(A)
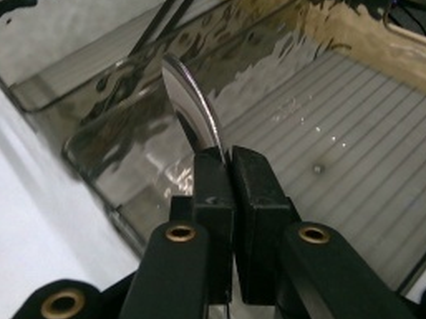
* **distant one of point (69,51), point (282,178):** Point (69,51).
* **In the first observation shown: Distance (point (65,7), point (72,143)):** 8.2 inches.
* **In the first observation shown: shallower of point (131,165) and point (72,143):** Point (72,143).
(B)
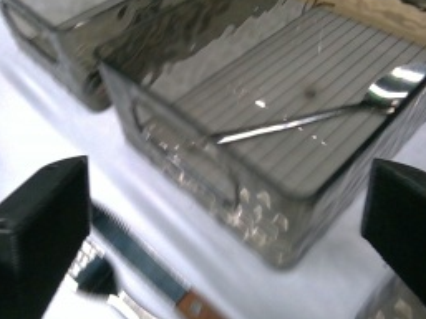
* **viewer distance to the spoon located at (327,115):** 10.6 inches.
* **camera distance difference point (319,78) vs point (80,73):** 1.7 inches.
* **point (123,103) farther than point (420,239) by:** 5.4 inches.
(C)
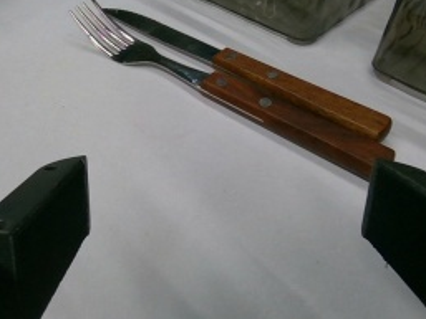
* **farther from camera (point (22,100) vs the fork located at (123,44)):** The fork located at (123,44).
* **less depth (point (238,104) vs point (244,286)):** Point (244,286).
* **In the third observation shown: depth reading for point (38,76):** 8.2 inches.
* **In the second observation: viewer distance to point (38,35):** 10.5 inches.
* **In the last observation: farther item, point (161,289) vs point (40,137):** Point (40,137).
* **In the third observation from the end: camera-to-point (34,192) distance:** 10.1 inches.
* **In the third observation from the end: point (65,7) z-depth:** 12.8 inches.
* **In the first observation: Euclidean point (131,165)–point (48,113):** 2.4 inches.
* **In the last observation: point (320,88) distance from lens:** 7.0 inches.
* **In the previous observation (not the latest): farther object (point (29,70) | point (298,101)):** Point (29,70).
